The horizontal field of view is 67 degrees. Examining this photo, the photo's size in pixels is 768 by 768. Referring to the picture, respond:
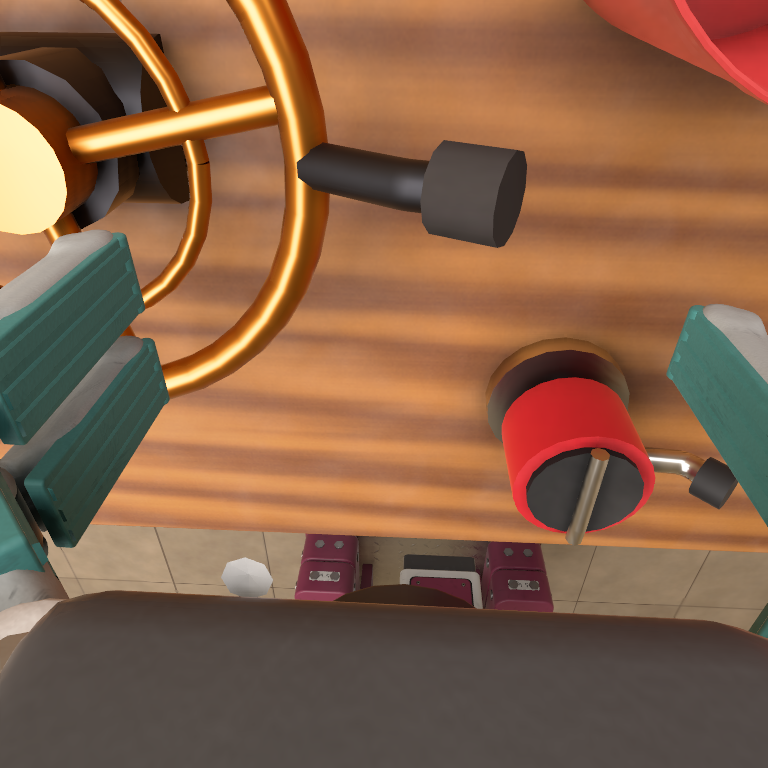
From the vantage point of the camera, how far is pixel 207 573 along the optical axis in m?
1.804

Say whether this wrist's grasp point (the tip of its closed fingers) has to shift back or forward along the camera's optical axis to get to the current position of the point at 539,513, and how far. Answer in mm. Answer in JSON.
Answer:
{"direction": "forward", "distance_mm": 139}

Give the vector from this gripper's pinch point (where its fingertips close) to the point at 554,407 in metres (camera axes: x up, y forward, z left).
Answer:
(-0.023, 0.137, -0.074)

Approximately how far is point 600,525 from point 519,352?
9.5cm

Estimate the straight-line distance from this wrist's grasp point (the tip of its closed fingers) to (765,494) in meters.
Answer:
0.075

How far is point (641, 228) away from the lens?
266 mm

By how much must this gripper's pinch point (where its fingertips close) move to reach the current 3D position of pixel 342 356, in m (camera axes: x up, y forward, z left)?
(0.003, 0.184, 0.029)

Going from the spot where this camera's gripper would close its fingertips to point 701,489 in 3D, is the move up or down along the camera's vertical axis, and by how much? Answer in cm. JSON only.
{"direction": "down", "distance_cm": 6.1}

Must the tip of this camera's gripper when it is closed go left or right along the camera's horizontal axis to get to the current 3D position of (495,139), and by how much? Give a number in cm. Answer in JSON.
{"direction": "right", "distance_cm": 4.2}

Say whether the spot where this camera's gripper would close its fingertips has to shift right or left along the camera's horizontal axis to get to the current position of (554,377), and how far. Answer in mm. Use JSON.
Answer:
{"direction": "right", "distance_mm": 84}

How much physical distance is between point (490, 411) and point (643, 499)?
8.9 centimetres

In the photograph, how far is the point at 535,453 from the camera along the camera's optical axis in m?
0.256

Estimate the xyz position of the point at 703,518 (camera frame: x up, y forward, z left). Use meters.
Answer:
(-0.088, 0.377, -0.210)

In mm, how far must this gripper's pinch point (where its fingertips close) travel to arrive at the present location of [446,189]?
53

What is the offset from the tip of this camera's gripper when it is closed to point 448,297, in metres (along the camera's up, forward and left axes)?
(0.032, 0.159, -0.027)

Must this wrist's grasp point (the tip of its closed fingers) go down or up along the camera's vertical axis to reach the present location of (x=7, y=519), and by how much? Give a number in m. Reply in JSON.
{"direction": "down", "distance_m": 0.026}

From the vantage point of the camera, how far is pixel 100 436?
11.4 centimetres

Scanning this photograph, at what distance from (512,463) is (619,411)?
5.5cm

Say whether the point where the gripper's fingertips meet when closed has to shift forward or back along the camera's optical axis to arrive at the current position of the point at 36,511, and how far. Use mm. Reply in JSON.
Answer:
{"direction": "back", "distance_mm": 24}

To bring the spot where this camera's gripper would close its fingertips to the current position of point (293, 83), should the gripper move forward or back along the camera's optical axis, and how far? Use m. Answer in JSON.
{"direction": "forward", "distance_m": 0.044}
